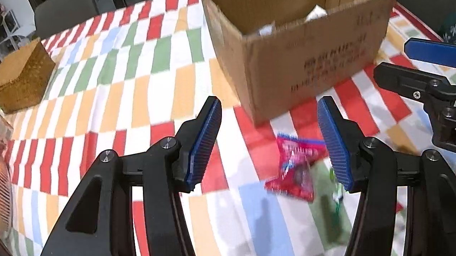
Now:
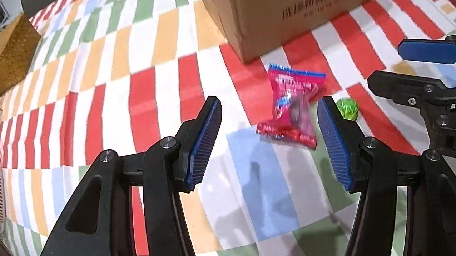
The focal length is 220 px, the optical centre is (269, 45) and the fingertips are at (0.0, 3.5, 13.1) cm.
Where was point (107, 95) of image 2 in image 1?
[127, 141]
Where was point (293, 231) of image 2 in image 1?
out of view
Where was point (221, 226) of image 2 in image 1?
out of view
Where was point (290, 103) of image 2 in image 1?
[294, 166]
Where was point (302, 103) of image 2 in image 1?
[304, 166]
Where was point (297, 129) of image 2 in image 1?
[298, 187]
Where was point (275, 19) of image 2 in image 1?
[284, 93]
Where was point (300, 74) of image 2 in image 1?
[304, 141]
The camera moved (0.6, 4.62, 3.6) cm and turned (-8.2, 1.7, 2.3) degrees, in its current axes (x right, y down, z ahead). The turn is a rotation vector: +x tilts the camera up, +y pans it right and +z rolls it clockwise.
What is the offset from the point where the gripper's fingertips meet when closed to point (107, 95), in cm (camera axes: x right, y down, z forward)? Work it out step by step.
In image 1: (127, 141)
Lens distortion: too large to triangulate
Estimated depth ≈ 23.1 cm
Right of the camera ≈ -21.8 cm
Down from the camera ≈ 6.7 cm
Offset = (right, down, depth) − fingertips = (-21.8, 6.7, 23.1) − (0.0, 3.5, 13.1) = (-21.8, 3.2, 10.0) cm
Would closing now pinch that exact spot? no
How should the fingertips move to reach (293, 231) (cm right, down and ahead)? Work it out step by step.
In image 1: out of view, so can't triangulate
Estimated depth ≈ 13.6 cm
Right of the camera ≈ 2.0 cm
Down from the camera ≈ 15.9 cm
Offset = (right, down, depth) − fingertips = (2.0, 15.9, 13.6) − (0.0, 3.5, 13.1) = (2.0, 12.4, 0.5) cm
Would closing now pinch that exact spot? no
